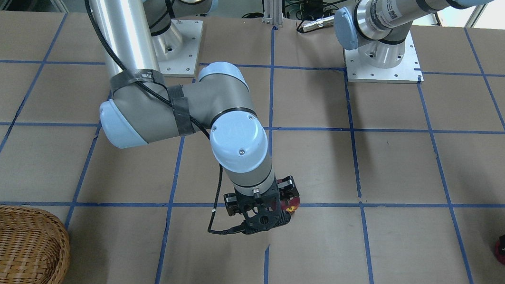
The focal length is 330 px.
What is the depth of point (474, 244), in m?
0.83
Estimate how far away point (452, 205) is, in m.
0.87
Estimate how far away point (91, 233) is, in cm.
79.7
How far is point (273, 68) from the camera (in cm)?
109.0
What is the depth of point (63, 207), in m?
0.82
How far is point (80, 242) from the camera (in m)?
0.78
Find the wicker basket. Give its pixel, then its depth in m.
(30, 247), 0.752 m
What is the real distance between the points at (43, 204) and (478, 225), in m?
1.10
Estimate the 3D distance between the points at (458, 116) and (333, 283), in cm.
65.2
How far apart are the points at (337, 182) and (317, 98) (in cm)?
29.3
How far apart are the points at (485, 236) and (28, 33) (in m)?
1.54
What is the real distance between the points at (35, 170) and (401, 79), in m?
1.09
